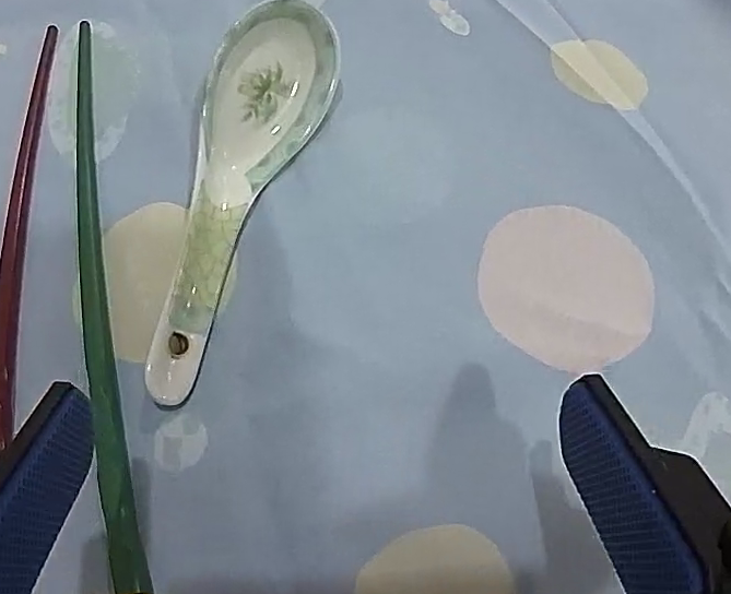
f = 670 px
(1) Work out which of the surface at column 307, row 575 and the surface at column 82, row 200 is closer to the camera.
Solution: the surface at column 307, row 575
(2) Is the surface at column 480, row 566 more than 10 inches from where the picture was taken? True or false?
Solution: false
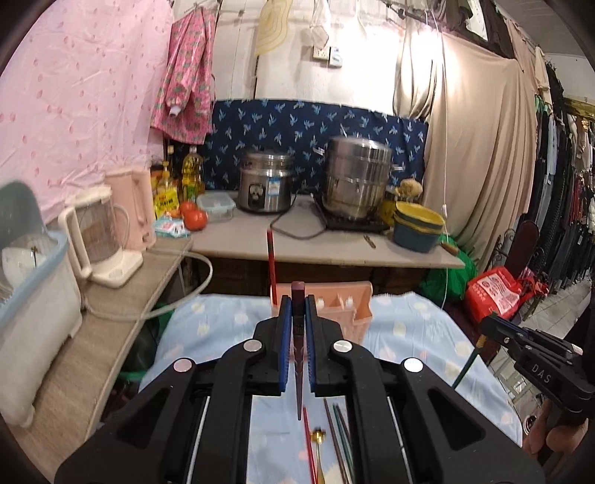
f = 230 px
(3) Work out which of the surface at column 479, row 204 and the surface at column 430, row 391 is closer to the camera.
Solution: the surface at column 430, row 391
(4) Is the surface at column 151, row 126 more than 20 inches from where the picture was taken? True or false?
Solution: true
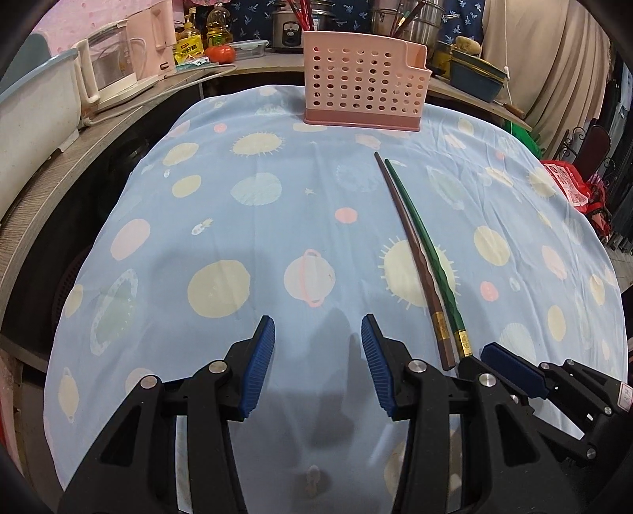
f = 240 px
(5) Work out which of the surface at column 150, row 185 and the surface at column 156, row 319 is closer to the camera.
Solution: the surface at column 156, row 319
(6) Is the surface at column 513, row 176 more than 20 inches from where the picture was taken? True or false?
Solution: false
